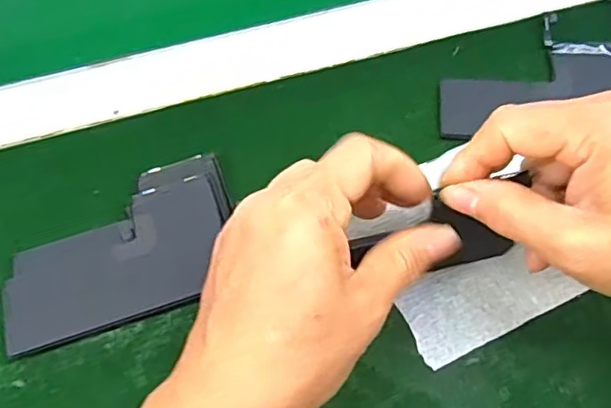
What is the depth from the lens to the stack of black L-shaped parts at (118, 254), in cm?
30.3
